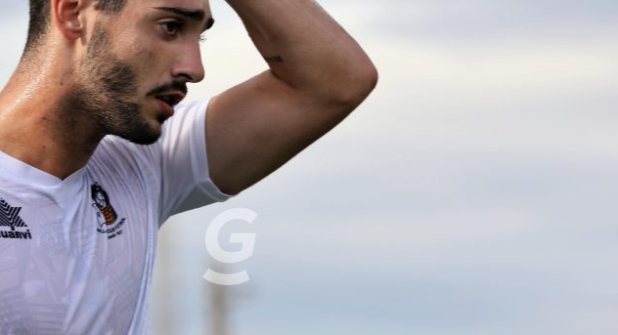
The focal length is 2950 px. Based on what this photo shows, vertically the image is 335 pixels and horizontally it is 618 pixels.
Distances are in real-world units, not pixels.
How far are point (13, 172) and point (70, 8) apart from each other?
0.55 m

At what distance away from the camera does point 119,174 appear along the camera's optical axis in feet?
30.4

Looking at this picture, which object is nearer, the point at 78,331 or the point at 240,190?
the point at 78,331

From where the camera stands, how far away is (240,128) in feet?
32.0

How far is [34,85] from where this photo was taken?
28.9 feet

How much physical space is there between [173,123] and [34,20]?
953 mm

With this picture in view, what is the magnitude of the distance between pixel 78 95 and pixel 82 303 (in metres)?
0.63

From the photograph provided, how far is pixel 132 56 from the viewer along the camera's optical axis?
844 centimetres

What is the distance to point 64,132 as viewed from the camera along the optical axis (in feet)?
28.7

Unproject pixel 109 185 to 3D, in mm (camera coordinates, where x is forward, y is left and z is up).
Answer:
(9081, 617, -54)

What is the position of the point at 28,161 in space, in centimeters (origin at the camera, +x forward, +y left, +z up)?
(865, 82, 2)

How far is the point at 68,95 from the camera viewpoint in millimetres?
8657

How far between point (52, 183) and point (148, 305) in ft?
2.11

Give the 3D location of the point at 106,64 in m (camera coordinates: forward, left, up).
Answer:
(8.52, 0.59, 0.30)

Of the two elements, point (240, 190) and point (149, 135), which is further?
point (240, 190)

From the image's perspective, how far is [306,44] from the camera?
31.5 ft

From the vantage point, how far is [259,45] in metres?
9.69

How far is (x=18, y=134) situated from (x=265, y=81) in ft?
4.43

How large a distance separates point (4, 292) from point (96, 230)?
2.08 ft

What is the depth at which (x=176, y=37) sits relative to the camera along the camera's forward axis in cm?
850
